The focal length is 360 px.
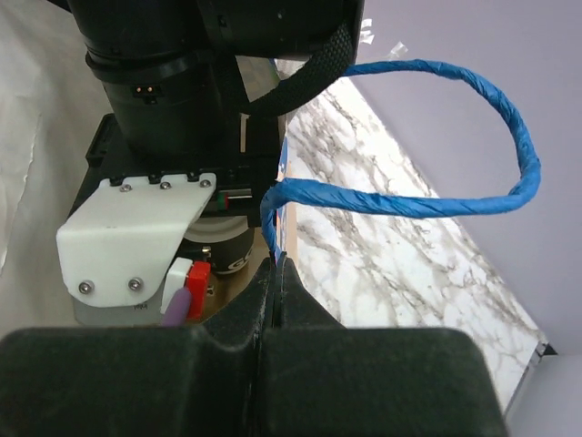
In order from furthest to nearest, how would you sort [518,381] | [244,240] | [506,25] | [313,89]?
[518,381]
[506,25]
[244,240]
[313,89]

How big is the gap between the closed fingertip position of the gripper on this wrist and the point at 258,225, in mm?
64

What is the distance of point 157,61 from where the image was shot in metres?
0.15

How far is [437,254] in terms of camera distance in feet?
2.09

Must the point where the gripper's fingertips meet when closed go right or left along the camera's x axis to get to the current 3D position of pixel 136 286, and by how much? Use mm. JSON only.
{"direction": "left", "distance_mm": 59}

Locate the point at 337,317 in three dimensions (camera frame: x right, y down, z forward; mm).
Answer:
(63, 137, 504)

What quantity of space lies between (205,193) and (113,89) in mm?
63

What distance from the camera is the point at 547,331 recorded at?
2.211 ft

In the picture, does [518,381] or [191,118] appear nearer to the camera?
[191,118]

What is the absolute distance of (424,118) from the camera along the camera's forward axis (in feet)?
2.16

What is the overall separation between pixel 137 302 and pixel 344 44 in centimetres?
13.0

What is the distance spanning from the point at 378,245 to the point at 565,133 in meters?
0.31

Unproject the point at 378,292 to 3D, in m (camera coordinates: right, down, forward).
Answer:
(0.132, 0.111, 0.551)

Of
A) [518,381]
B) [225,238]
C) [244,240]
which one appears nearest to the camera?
[225,238]

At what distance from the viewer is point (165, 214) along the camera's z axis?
0.16m

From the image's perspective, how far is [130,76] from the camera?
6.04 inches

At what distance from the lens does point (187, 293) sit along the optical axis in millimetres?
141

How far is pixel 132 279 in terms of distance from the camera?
14.7 cm

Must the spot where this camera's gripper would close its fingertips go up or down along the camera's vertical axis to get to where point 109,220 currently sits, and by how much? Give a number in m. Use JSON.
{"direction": "up", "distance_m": 0.019}

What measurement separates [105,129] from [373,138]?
0.54 metres

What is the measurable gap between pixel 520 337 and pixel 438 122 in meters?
0.42

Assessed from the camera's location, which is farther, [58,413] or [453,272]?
[453,272]

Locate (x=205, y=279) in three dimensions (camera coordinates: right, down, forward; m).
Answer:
(-0.036, 0.024, 0.144)

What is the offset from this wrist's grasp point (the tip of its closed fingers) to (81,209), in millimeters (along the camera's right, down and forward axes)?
(-90, -24, 11)

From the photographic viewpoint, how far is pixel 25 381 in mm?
31

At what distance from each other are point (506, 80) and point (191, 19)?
0.54 meters

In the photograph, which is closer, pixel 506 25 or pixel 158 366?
pixel 158 366
